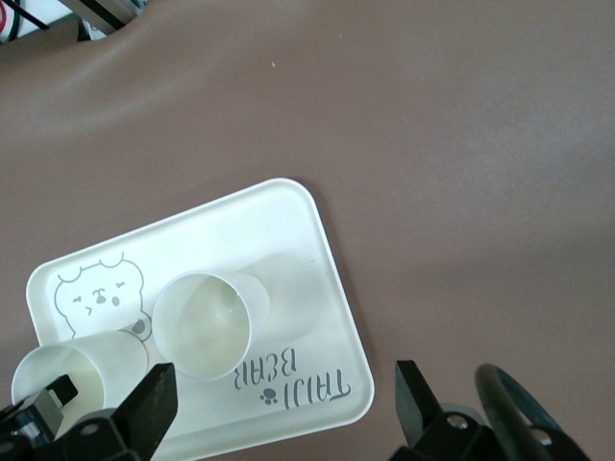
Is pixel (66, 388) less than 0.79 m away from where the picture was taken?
Yes
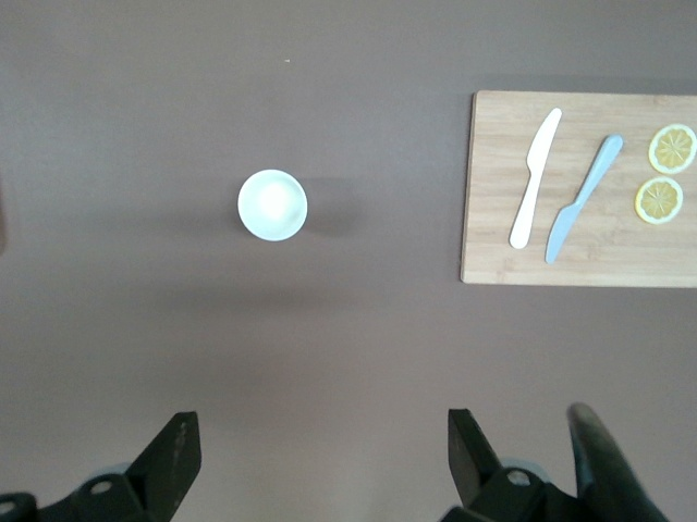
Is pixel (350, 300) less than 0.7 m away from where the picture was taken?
Yes
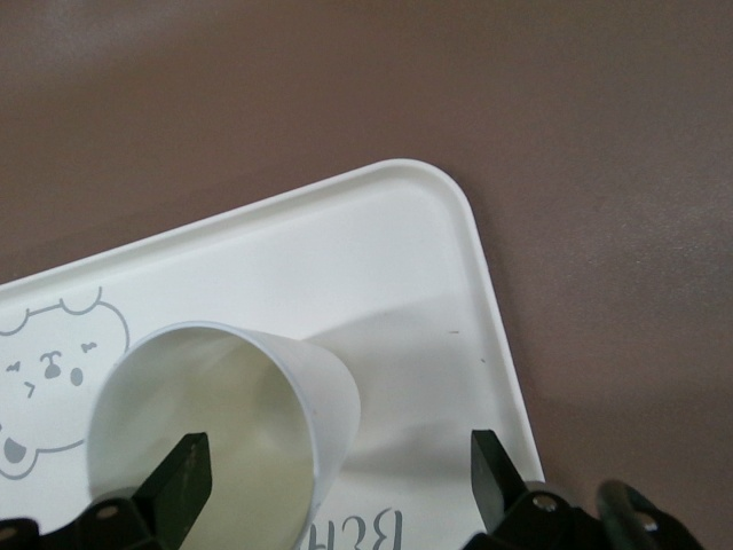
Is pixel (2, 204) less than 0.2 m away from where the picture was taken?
No
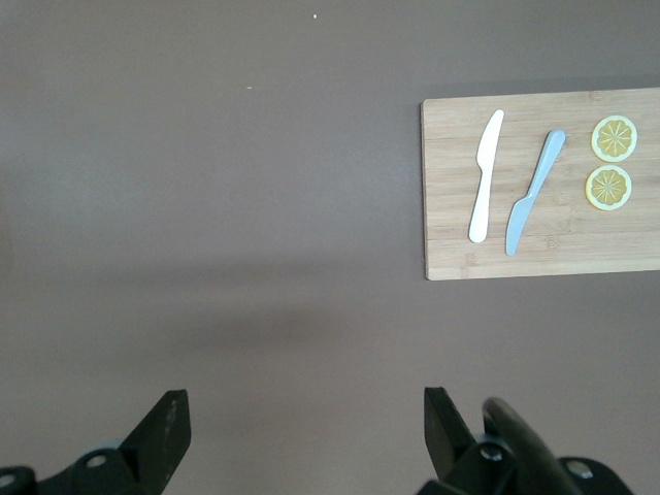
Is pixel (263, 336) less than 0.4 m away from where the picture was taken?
No
